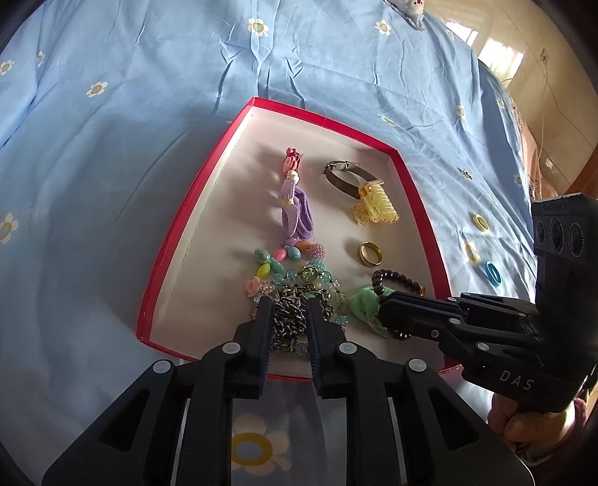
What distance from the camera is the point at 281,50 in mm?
326

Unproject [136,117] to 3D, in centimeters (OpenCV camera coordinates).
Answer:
(-20.4, -17.3, 22.5)

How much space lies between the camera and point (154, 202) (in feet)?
0.501

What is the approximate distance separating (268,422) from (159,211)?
15.6cm

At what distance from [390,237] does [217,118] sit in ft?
0.817

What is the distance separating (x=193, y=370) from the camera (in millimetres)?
67

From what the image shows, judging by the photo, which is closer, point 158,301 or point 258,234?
point 158,301

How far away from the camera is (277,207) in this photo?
184 mm

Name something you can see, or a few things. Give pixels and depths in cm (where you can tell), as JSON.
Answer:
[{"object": "silver chain", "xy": [290, 322]}, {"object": "red tray", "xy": [349, 274], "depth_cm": 16.9}, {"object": "red-walled box", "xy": [179, 221], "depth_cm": 12.4}]

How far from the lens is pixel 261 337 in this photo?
84mm

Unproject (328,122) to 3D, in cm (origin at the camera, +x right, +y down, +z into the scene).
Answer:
(5.2, -15.9, 26.5)

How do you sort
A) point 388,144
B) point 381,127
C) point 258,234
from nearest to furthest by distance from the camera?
point 258,234
point 388,144
point 381,127

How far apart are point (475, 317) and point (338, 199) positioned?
158 millimetres

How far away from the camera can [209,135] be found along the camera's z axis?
212 millimetres

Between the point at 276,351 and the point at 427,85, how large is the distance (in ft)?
2.230

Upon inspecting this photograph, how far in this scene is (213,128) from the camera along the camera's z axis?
22.4cm

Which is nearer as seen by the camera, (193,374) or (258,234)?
(193,374)

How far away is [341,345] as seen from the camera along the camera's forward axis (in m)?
0.077
